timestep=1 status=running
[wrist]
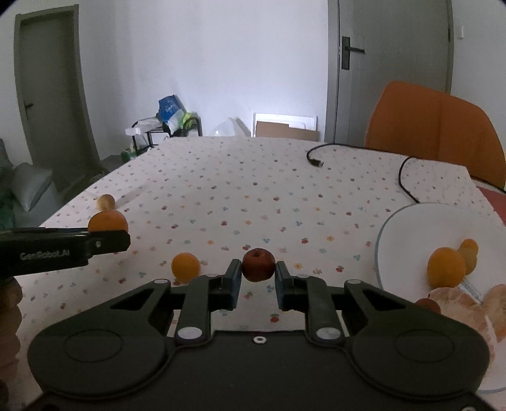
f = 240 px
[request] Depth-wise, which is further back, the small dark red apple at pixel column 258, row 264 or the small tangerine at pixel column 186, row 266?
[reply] the small tangerine
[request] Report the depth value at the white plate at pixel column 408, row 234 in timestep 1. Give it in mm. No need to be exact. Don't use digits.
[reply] one hundred eighty-seven millimetres
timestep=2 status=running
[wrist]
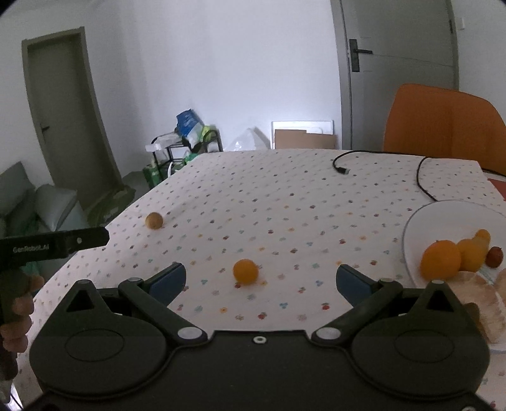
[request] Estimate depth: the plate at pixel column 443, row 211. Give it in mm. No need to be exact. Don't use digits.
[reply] two hundred nineteen millimetres
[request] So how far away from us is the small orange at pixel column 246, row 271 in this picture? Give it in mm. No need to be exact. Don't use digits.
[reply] two hundred twenty-one millimetres
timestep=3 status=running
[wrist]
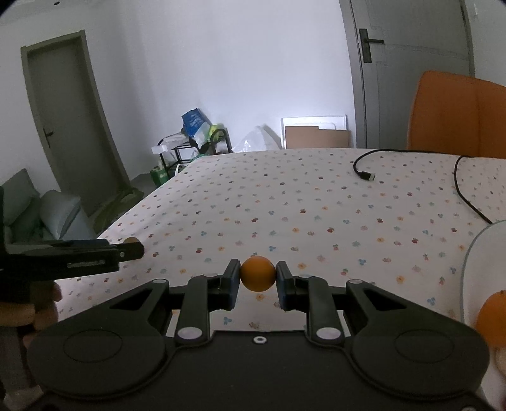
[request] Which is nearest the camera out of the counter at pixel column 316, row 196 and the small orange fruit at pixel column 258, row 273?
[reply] the small orange fruit
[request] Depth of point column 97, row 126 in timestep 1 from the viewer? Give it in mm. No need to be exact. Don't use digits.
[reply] two thousand seventy-two millimetres
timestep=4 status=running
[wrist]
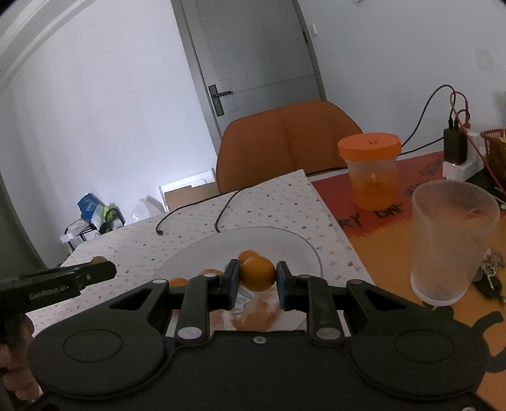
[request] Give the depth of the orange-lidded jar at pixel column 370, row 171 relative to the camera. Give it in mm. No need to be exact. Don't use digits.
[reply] three hundred twelve millimetres
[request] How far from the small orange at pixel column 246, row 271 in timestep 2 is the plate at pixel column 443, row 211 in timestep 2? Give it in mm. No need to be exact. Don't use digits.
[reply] two hundred thirty-seven millimetres
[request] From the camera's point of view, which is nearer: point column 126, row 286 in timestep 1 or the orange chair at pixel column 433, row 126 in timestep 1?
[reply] point column 126, row 286 in timestep 1
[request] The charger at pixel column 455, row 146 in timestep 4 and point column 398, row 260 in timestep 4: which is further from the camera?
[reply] the charger at pixel column 455, row 146 in timestep 4
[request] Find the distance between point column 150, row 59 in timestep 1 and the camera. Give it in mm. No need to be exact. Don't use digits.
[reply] one thousand five hundred eighty-six millimetres
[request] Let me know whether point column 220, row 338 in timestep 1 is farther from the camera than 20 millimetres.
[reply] yes
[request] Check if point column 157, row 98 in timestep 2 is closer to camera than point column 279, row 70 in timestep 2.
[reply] no
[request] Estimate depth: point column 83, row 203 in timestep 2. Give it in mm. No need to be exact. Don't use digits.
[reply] two thousand thirty-seven millimetres
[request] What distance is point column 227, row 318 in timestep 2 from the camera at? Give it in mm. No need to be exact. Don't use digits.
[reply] one hundred ninety-six millimetres
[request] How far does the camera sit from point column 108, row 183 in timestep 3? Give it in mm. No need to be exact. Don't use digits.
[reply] two thousand two hundred twenty-six millimetres
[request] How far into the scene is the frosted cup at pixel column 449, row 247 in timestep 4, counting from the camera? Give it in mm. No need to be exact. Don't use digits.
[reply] one hundred thirty-one millimetres
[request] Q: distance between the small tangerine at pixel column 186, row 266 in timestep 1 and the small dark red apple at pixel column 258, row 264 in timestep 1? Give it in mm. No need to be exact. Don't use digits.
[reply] seventy-nine millimetres
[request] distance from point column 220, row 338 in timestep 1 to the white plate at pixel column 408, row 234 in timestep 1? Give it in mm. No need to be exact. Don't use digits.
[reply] one hundred ninety-eight millimetres
